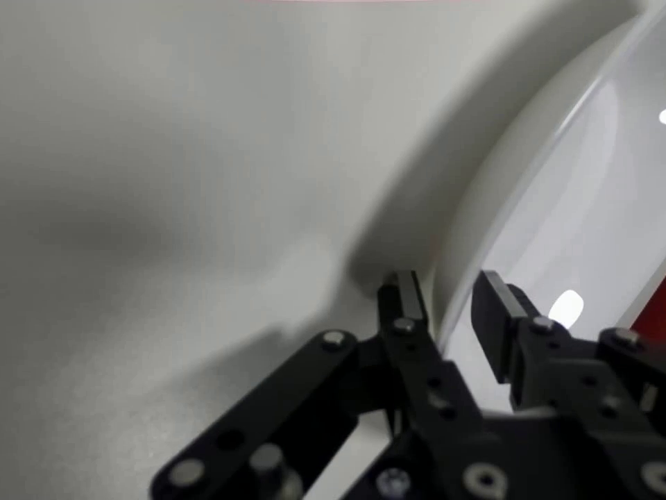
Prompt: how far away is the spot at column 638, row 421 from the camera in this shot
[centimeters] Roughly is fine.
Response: 8 cm

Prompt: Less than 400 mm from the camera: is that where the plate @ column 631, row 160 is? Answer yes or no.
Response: Yes

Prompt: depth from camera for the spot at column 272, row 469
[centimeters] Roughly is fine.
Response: 9 cm

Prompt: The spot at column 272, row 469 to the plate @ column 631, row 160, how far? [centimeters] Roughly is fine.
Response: 25 cm

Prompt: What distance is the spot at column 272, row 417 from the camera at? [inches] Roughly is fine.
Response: 4 in

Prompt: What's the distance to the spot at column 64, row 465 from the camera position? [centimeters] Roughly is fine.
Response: 13 cm

